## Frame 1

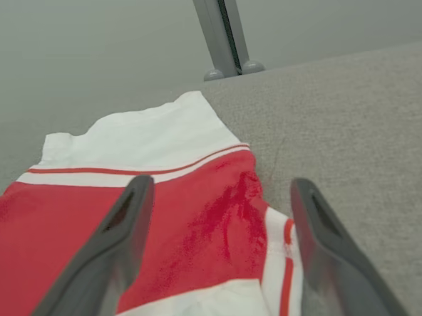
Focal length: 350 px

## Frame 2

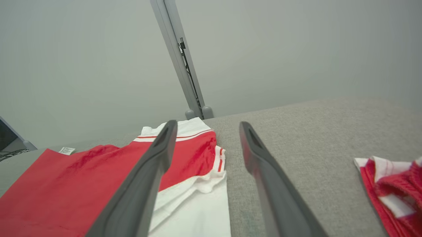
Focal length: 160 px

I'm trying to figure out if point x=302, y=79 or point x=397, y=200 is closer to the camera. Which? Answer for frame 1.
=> point x=397, y=200
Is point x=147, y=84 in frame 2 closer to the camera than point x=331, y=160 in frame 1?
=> no
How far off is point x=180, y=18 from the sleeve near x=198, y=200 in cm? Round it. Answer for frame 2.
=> 50cm
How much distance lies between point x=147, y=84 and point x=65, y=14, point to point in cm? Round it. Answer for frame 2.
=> 33cm
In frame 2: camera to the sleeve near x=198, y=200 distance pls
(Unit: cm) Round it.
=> 19cm
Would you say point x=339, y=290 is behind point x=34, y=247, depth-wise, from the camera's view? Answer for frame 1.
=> no
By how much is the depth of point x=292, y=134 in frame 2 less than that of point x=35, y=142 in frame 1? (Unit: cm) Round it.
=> 8cm
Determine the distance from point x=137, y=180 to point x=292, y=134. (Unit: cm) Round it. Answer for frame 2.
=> 24cm
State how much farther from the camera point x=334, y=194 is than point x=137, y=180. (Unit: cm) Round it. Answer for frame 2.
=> 9cm
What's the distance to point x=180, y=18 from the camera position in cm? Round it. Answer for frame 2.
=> 48cm
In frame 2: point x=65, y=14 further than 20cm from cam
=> yes
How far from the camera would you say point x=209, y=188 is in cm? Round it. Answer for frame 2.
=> 19cm
